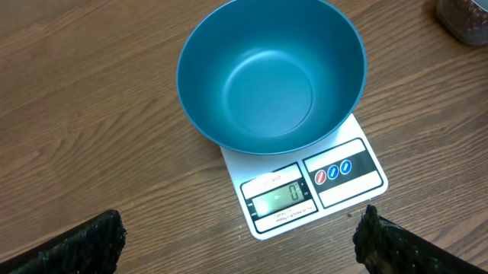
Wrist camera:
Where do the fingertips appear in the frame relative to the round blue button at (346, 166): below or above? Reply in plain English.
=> In the frame, the fingertips are below the round blue button at (346, 166).
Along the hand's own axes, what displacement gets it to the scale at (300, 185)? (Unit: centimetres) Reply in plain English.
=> In the end effector's own frame, reaching the scale at (300, 185) takes a move of 6.0 cm right, 9.0 cm down and 14.4 cm forward.
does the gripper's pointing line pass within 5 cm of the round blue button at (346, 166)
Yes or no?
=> no
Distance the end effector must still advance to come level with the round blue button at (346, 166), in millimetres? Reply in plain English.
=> The fingertips would come level with the round blue button at (346, 166) after a forward move of 152 mm.
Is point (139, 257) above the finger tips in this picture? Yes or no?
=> No.
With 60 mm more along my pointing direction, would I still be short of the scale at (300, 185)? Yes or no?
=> yes
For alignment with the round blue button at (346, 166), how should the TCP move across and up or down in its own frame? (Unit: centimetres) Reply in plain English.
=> To center the round blue button at (346, 166) on the tool axis, the gripper moves 10.9 cm right and 7.1 cm down.
